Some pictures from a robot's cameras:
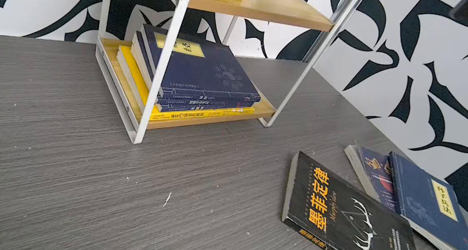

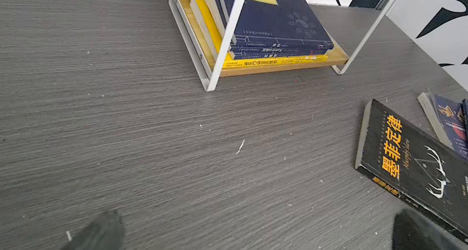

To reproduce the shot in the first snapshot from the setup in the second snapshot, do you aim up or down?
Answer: Up
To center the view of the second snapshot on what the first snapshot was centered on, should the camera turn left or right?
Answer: Right
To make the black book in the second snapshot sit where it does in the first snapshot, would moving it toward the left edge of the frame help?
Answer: Yes
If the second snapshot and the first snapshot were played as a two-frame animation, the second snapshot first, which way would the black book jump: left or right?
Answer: Left
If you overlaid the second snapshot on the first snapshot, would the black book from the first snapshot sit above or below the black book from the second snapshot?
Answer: Below
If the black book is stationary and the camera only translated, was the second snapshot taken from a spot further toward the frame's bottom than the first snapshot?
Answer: Yes
